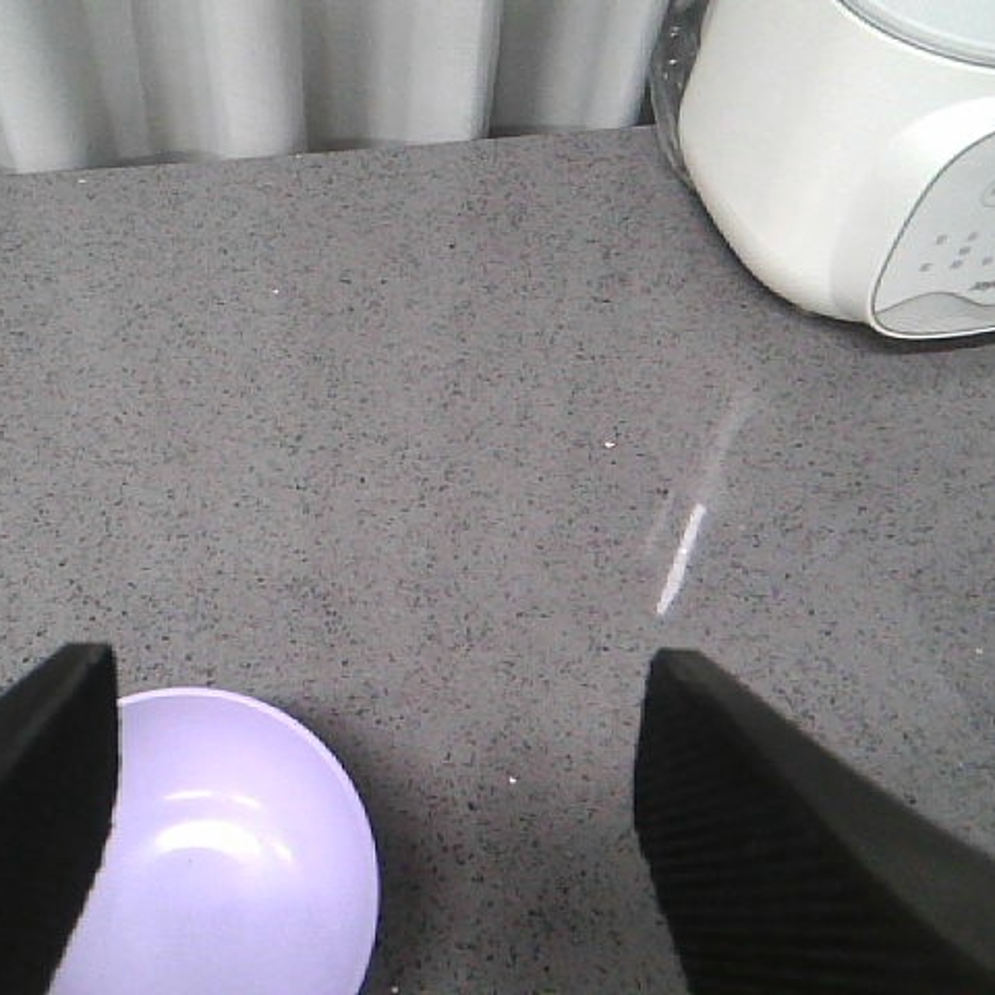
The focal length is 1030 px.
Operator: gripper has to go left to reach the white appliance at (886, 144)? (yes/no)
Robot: no
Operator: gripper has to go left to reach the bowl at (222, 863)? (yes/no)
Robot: yes
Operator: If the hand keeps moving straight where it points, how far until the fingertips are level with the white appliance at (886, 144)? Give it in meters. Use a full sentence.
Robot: The forward distance from the fingertips along the gripper's pointing direction to the white appliance at (886, 144) is 0.359 m.
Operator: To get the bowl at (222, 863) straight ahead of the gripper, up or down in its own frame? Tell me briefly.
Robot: Shift down.
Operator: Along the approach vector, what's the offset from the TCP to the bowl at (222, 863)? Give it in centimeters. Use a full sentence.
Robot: The forward distance from the fingertips along the gripper's pointing direction to the bowl at (222, 863) is 19.3 cm.
